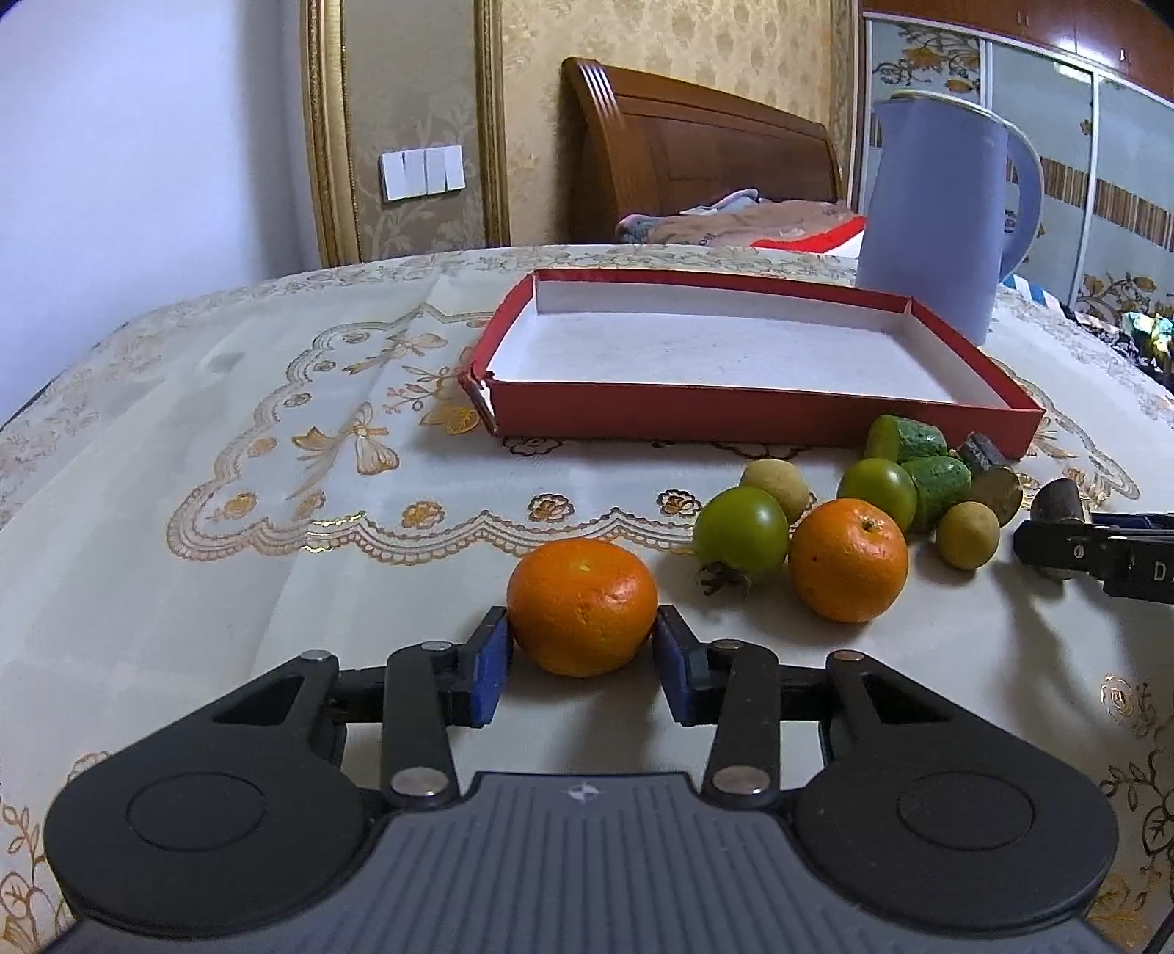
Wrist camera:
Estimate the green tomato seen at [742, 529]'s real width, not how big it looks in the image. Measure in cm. 3.2 cm
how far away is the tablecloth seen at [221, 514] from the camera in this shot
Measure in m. 0.218 m
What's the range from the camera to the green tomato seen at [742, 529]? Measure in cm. 17.6 cm
